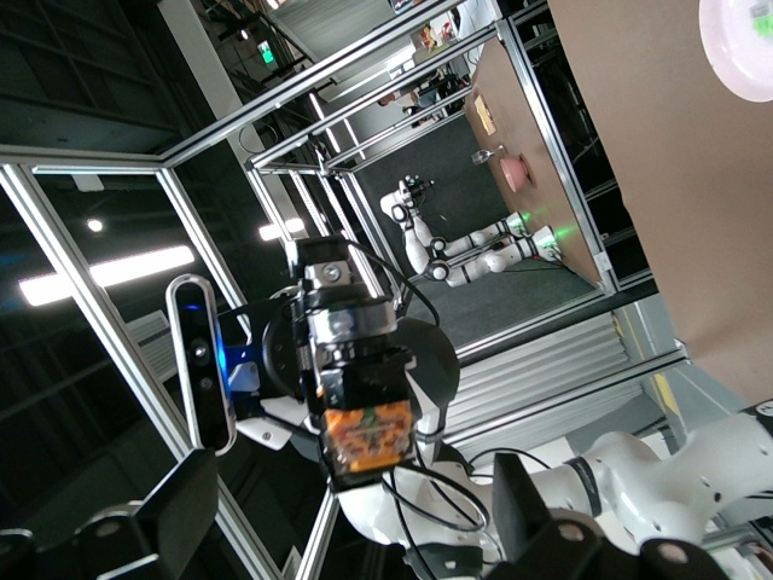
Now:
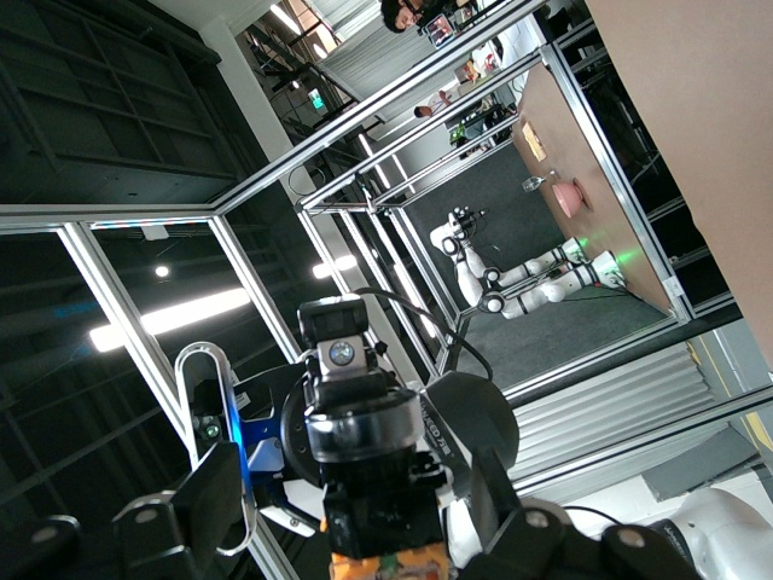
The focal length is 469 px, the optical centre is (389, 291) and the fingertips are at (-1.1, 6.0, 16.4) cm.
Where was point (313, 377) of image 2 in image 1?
[307, 292]
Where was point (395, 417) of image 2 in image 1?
[375, 313]
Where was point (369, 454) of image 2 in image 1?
[357, 336]
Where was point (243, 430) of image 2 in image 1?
[225, 353]
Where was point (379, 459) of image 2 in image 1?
[364, 341]
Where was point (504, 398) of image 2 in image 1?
[449, 341]
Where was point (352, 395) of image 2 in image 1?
[344, 296]
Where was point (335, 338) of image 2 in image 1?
[325, 262]
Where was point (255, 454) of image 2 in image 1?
[233, 376]
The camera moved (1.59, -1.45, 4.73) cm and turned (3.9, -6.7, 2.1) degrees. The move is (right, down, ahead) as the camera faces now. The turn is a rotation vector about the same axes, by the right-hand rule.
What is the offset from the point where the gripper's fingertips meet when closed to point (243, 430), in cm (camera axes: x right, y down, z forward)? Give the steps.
Same point in image 1: (225, 353)
Lens distortion: small
Without the rotation = (225, 353) rotated by (-3.9, 6.7, -2.1) degrees = (286, 388)
Parallax in x = 286 - 243 = 43 px
Pixels from centre = 286 - 389 = -103 px
Depth = (focal length · move right - pixels from centre · move ahead) / parallax = (469 · 1.59 - (-103) · 4.73) / 43 = (745.71 - (-487.19)) / 43 = 1232.9 / 43 = 28.7 cm
Right of the camera = (x - centre x) · depth / focal length = (243 - 389) · 28.7 / 469 = -8.9 cm
Down from the camera = (y - centre y) · depth / focal length = (430 - 291) · 28.7 / 469 = 8.5 cm
Offset = (right, down, depth) - fingertips = (-8.9, 8.5, 28.7) - (-1.1, 6.0, 16.4) = (-7.8, 2.5, 12.3) cm
Between the fingers? no
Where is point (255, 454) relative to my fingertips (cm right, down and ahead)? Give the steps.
Same point in image 1: (233, 376)
Lens distortion: small
Without the rotation = (233, 376) rotated by (-3.9, 6.7, -2.1) degrees = (294, 411)
Parallax in y = 411 - 454 = -43 px
Pixels from centre = 411 - 291 = 120 px
Depth = (focal length · move down - pixels from centre · move ahead) / parallax = (469 · (-1.45) - 120 · 4.73) / (-43) = (-680.05 - 567.6) / (-43) = -1247.65 / (-43) = 29.0 cm
Right of the camera = (x - centre x) · depth / focal length = (255 - 389) · 29.0 / 469 = -8.3 cm
Down from the camera = (y - centre y) · depth / focal length = (454 - 291) · 29.0 / 469 = 10.1 cm
Offset = (right, down, depth) - fingertips = (-8.3, 10.1, 29.0) - (-1.1, 6.0, 16.4) = (-7.2, 4.1, 12.6) cm
Between the fingers? no
